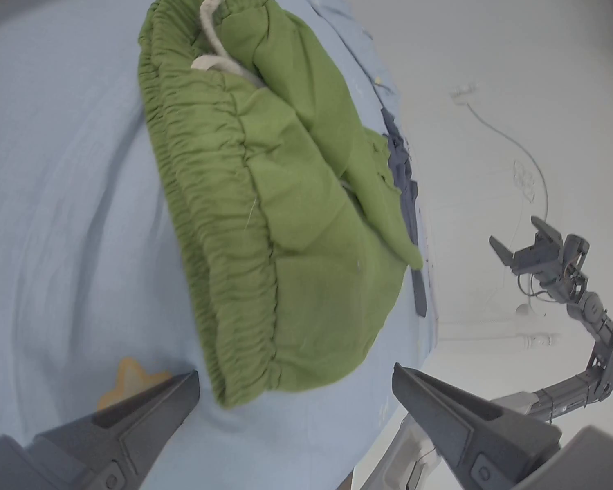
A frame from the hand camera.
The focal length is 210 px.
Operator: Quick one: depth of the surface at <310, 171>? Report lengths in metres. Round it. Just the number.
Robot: 0.11
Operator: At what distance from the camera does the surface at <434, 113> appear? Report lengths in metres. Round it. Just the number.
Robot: 1.07
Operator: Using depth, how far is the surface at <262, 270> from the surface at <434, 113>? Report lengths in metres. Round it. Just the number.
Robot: 1.50
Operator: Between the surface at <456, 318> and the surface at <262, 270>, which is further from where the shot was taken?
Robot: surface at <456, 318>
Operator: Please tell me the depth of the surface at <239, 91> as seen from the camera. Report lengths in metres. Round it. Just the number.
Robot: 0.09
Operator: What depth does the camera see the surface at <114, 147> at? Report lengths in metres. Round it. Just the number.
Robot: 0.06
